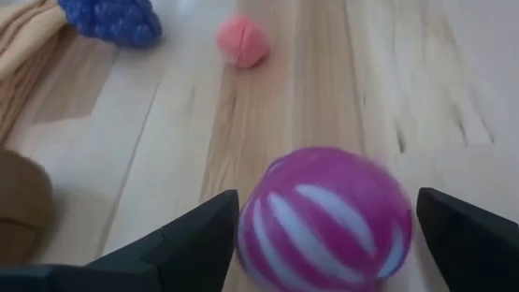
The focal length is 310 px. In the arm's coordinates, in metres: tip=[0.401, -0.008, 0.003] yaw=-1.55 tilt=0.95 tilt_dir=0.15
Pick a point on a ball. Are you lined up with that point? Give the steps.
Ball: pixel (324, 222)
Going straight down, the gripper lands at: (329, 200)
Gap right in the picture ≈ 0.001 m
Gap up in the picture ≈ -0.016 m
Picture right, in the arm's axes = (cos(yaw), sin(yaw)) = (cos(-1.55), sin(-1.55)) = (0.021, -1.000)
Picture up, in the arm's axes = (-sin(yaw), cos(yaw)) = (1.000, 0.021)
Move = gap right · picture right + gap up · picture up = 0.001 · (0.021, -1.000) + (-0.016) · (1.000, 0.021) = (-0.016, -0.001) m
Goal = tip + move = (0.401, -0.008) + (-0.016, -0.001) = (0.385, -0.009) m
Length of the move = √((-0.016)² + (-0.001)²) = 0.016 m
Lined up (within 0.02 m)? 0.016 < 0.02, so yes
